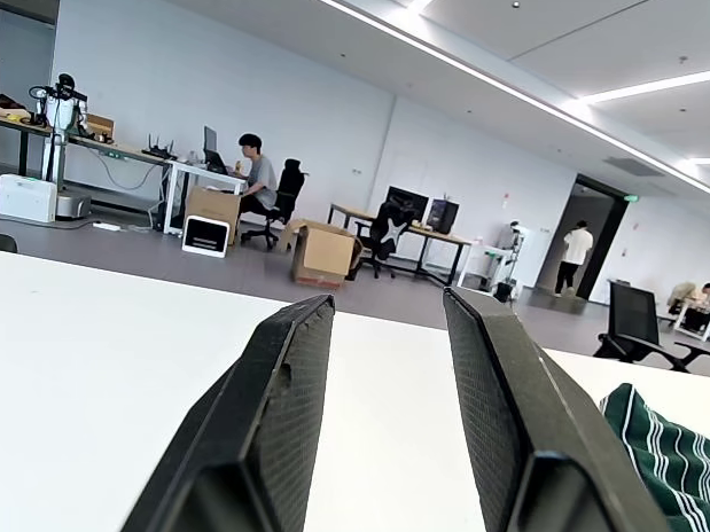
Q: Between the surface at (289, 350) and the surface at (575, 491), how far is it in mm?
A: 51 millimeters
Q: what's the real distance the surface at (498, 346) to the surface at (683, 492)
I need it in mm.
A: 398 millimeters
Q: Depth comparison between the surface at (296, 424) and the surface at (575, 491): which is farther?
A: the surface at (296, 424)
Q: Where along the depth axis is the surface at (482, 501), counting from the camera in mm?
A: 65 millimeters
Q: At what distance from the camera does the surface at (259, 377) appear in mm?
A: 61 millimeters
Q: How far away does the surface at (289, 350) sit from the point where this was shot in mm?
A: 68 millimeters
